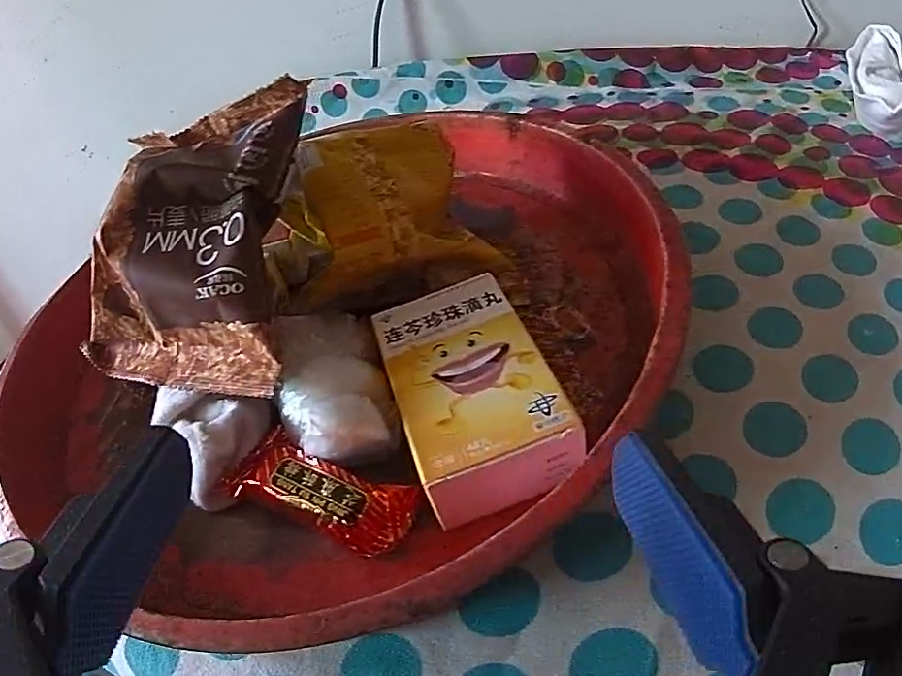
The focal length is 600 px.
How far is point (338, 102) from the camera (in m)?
0.498
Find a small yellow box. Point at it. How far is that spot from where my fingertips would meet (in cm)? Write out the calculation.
Where the fingertips would meet: pixel (399, 417), depth: about 13.1 cm
Small yellow box: pixel (494, 431), depth: about 17.3 cm
Forward = object depth - fingertip depth = 17.3 - 13.1 = 4.2 cm
Right of the fingertips: about 2.8 cm
Down from the fingertips: about 1.6 cm
Distance = sqrt(forward^2 + right^2 + down^2) = sqrt(4.2^2 + 2.8^2 + 1.6^2) = 5.3 cm
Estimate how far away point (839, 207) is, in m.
0.253
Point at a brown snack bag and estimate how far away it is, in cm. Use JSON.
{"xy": [180, 286], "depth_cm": 20.8}
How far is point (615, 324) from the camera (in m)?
0.235
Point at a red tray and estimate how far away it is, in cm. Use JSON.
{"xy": [245, 579], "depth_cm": 18.0}
